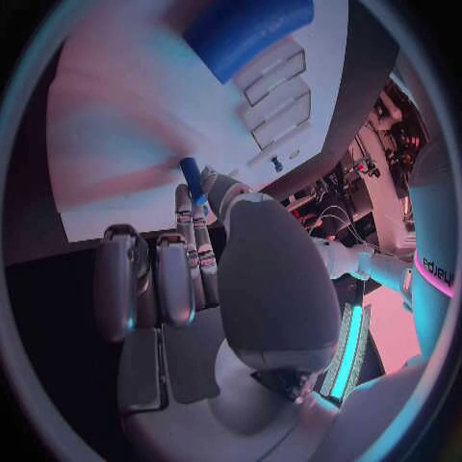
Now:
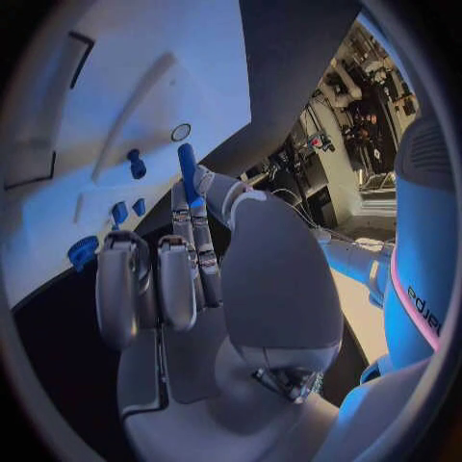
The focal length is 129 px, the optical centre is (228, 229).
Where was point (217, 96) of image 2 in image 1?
[312, 138]
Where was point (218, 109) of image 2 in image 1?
[310, 144]
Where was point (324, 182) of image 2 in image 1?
[369, 208]
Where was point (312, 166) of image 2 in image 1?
[358, 191]
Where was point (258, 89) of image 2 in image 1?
[329, 133]
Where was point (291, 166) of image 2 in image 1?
[340, 188]
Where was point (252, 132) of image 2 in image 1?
[318, 158]
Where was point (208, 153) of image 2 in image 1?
[292, 169]
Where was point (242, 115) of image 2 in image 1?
[317, 148]
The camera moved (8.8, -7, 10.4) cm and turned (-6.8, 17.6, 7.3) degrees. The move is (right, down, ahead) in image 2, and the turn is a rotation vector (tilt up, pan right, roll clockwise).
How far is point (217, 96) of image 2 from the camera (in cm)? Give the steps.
In image 1: (312, 138)
Lens distortion: too large to triangulate
Depth by eye ≈ 10.3 cm
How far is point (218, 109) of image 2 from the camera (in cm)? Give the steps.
In image 1: (310, 144)
Lens distortion: too large to triangulate
Depth by eye ≈ 12.2 cm
